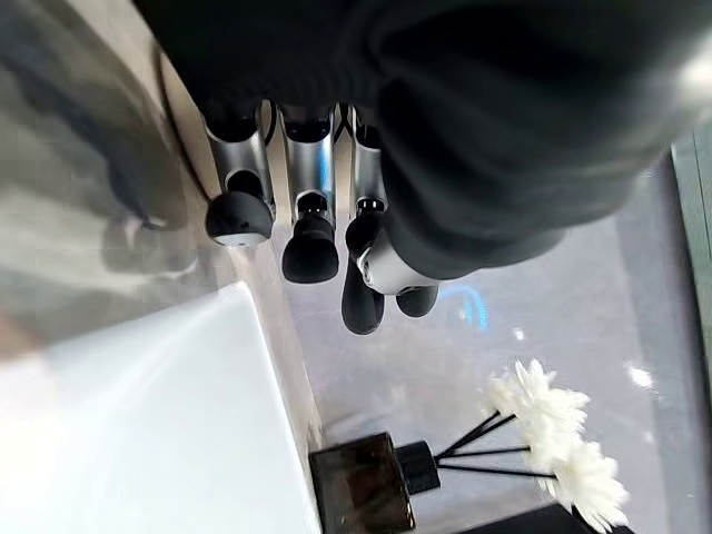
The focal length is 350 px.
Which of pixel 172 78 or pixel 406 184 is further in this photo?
pixel 172 78

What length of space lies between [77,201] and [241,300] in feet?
0.24

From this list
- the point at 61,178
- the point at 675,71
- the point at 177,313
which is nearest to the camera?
the point at 675,71

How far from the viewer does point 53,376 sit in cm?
8.4

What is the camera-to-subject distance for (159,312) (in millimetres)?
118

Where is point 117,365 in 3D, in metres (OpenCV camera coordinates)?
(-0.071, 0.022, 0.101)

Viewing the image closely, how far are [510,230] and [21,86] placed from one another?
11.2 cm

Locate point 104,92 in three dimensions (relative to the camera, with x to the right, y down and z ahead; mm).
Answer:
(-79, -59, 106)

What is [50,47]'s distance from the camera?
8.8 cm

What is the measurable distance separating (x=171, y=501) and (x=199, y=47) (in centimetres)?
13.9

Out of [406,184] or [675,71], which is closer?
[675,71]

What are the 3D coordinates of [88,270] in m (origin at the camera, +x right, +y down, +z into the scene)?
(-0.072, -0.004, 0.092)

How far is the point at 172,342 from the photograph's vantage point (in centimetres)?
12.2

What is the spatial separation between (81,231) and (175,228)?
0.04m

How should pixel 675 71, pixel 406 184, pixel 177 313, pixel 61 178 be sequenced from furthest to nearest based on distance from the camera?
pixel 177 313 > pixel 61 178 > pixel 406 184 > pixel 675 71

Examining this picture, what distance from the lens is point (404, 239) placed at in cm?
7.8

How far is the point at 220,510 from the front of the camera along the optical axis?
140 mm

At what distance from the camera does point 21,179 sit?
3.03 inches

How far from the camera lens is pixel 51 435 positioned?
3.36 inches

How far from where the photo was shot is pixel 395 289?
0.390ft

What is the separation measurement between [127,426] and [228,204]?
76 mm

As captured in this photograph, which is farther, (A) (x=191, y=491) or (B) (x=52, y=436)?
(A) (x=191, y=491)
